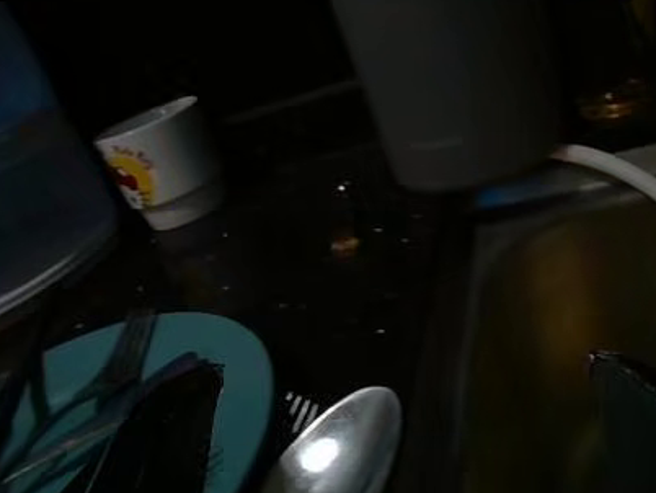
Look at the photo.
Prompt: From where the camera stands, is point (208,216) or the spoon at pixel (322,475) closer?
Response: spoon at pixel (322,475)

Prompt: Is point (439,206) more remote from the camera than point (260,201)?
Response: No.

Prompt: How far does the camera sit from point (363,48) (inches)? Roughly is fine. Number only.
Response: 15

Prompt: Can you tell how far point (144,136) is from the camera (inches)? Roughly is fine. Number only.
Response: 19

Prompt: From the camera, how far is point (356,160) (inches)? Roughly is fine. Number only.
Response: 20

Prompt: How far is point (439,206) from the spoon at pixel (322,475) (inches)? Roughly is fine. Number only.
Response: 9

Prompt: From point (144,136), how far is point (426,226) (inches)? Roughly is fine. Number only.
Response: 9

